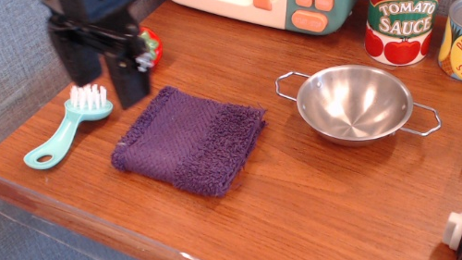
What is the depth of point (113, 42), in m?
0.390
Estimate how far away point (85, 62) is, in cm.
43.4
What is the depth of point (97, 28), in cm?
37.1
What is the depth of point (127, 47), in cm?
37.4
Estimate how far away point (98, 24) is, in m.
0.373
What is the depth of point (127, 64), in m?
0.380
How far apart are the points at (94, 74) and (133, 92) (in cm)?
6.0
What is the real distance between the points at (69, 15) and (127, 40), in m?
0.045
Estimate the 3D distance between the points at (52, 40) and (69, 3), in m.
0.054
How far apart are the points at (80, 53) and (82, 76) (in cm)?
1.9
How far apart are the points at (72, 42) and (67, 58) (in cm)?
1.3
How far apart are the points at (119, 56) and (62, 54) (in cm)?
7.3
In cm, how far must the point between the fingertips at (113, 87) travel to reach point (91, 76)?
2.7
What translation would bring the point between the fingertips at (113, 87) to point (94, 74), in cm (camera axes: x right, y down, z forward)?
-1.9, -1.2, 1.5
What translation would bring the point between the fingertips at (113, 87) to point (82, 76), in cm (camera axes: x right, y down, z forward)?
-2.6, -0.9, 0.7
